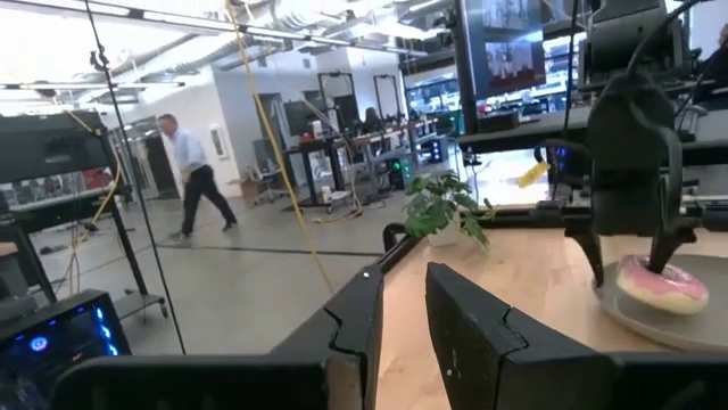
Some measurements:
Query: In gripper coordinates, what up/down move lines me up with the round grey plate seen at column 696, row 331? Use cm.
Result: The up/down offset of the round grey plate seen at column 696, row 331 from the tool axis, in the gripper's own frame, is 18.2 cm down.
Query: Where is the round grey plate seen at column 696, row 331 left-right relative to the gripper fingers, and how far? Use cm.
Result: Maybe 31.5 cm right.
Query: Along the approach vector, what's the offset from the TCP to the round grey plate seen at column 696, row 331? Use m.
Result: The round grey plate seen at column 696, row 331 is 0.202 m ahead.
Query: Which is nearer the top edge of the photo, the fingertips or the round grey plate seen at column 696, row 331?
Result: The fingertips are closer to the top edge than the round grey plate seen at column 696, row 331.
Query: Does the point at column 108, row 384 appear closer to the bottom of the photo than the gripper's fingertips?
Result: Yes.
